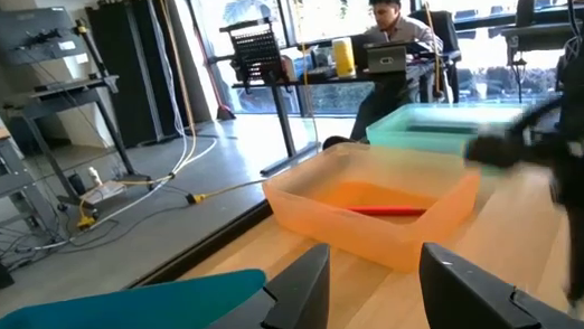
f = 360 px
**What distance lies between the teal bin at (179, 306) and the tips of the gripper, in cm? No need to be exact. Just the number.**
33

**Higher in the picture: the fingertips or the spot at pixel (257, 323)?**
the fingertips

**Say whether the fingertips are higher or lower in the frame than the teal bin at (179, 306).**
higher

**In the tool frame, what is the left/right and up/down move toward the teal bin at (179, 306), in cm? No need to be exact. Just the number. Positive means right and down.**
[-17, 17]

